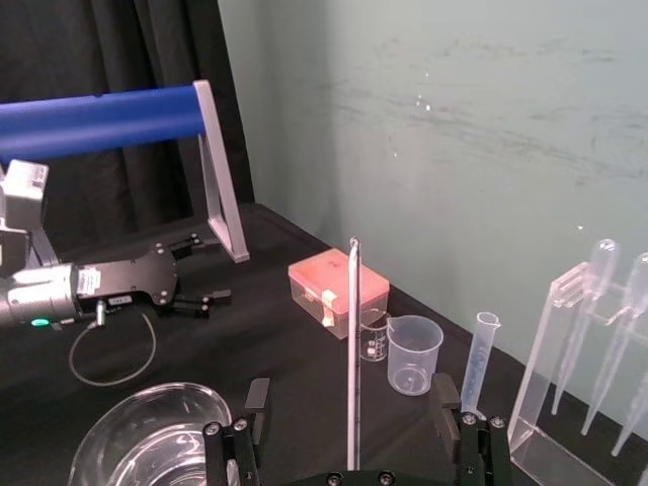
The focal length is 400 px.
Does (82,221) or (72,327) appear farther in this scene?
(82,221)

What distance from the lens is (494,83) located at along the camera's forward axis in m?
0.638

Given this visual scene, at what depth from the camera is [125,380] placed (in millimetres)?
444

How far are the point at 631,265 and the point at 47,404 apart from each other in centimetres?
75.8

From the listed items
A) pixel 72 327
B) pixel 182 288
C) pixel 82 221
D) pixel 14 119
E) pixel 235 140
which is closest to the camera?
pixel 14 119

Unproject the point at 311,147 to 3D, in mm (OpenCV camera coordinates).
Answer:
(-48, -293, 1144)

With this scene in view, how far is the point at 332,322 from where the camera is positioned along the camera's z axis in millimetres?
493

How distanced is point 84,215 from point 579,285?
1247mm

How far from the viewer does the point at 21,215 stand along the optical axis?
300 mm

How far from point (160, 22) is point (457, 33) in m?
0.593

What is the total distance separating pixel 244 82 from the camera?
133.6cm

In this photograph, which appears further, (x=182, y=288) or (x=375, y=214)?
(x=375, y=214)

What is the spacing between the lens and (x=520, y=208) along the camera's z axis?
671mm

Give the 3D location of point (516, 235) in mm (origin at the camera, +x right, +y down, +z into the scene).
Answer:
(331, -25, 695)

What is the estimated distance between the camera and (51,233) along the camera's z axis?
115.8 centimetres

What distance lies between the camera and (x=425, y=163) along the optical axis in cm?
81.4

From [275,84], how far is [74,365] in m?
0.963
